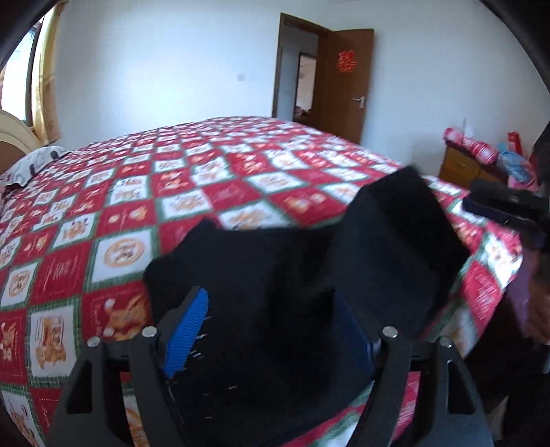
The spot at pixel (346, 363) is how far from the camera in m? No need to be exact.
0.11 metres

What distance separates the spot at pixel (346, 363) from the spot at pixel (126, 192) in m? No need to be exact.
0.42 metres

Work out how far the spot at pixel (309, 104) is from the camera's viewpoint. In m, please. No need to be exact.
3.93 metres

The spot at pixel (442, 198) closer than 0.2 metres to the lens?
no

